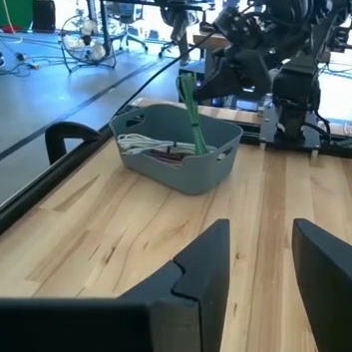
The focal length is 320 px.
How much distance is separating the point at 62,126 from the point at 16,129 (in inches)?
90.60

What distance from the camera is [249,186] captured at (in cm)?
53.5

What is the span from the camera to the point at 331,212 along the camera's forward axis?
1.540ft

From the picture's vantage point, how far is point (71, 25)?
4073 millimetres

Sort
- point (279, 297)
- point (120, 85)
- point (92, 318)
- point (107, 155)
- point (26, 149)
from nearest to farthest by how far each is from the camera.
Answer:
point (92, 318) < point (279, 297) < point (107, 155) < point (26, 149) < point (120, 85)

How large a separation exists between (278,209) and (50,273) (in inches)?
12.40

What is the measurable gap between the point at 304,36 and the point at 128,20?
4.166m

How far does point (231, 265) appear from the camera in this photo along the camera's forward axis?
1.273 feet

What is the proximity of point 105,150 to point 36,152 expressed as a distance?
192.0 cm

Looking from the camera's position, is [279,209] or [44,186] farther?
[44,186]

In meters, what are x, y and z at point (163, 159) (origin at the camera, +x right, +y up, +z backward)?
(-0.019, 0.027, -0.538)

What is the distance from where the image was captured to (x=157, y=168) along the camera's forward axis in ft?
1.716

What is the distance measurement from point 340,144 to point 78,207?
1.641 ft

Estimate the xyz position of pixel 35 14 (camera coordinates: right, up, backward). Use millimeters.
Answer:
(-1790, 2097, -4567)

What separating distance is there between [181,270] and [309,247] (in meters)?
0.037

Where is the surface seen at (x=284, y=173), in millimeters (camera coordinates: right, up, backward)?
(197, 4, -564)

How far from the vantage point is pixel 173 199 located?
20.04 inches

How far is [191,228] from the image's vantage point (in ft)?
1.471

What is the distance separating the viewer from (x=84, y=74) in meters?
3.963

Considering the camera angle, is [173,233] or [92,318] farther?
[173,233]

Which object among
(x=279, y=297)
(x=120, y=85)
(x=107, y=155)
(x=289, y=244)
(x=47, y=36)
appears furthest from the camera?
(x=47, y=36)

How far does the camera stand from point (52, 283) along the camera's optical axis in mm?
381

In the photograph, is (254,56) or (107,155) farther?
(107,155)
